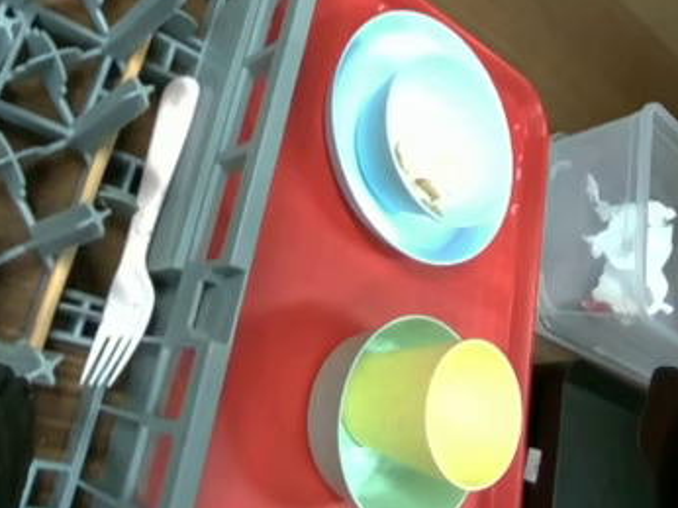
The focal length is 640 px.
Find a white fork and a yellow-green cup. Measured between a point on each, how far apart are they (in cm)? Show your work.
White fork: pixel (130, 299), depth ≈ 28.5 cm
Yellow-green cup: pixel (430, 410), depth ≈ 31.5 cm
Difference across the image ≈ 15.2 cm
Depth difference = 31.5 − 28.5 = 3.0 cm
Straight-line distance = √(difference across the image² + depth difference²) = √(15.2² + 3.0²) = 15.5 cm
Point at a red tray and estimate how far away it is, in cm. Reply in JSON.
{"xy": [334, 283], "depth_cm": 39.9}
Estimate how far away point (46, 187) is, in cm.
30.1
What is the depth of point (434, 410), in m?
0.316
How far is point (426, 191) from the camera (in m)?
0.440
